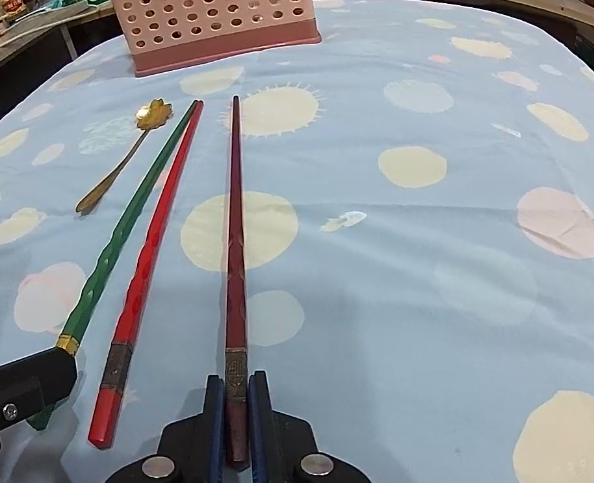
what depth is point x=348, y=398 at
0.119 metres.
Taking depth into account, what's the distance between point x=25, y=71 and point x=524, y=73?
0.791 metres.
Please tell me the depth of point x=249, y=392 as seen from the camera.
0.107 metres.
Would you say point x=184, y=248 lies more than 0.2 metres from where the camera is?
No.
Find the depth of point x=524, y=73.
0.286 metres.
